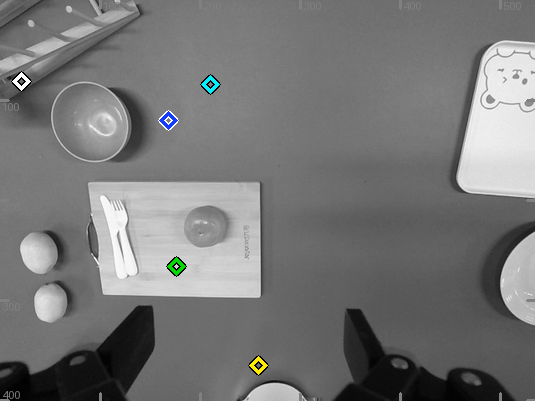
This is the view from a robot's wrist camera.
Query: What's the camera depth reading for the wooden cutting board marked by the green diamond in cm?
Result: 65.1
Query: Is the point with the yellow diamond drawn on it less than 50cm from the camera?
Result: no
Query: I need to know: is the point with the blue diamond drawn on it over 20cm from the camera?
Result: yes
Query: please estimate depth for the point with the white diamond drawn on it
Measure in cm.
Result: 56.6
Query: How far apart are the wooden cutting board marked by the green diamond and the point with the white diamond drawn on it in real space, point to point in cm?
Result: 43.2
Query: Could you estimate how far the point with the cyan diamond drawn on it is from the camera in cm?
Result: 58.3
